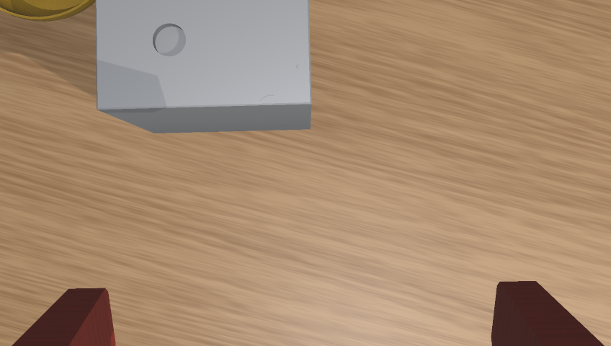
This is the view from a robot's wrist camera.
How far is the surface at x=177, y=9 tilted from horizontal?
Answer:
0 deg
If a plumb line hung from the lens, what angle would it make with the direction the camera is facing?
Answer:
2 deg
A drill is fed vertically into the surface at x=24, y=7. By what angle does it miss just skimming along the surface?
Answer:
41 deg
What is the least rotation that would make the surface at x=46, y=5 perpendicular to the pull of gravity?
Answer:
2 deg
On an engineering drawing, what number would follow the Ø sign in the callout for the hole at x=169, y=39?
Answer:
0.4 in
